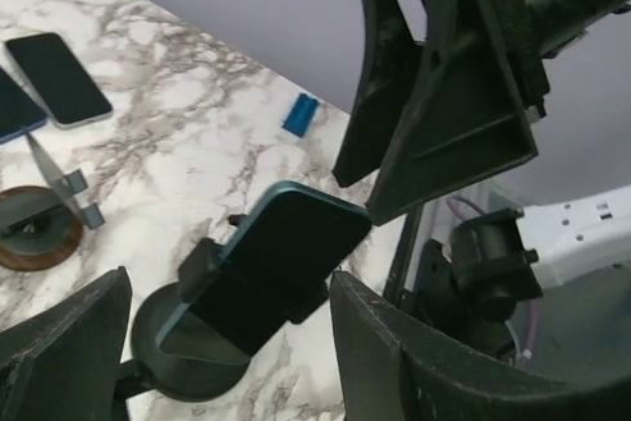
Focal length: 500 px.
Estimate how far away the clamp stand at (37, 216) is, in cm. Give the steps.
True size ~ 8.9 cm
Edge pixels: (4, 192), (77, 246)
Apparent size = sqrt((77 - 4)**2 + (246 - 192)**2) = 91 px
Depth = focal length * true size / apparent size = 500 * 8.9 / 91 = 48.9 cm
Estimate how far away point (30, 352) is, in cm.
8.6
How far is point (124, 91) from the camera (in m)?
0.616
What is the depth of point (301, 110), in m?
0.674
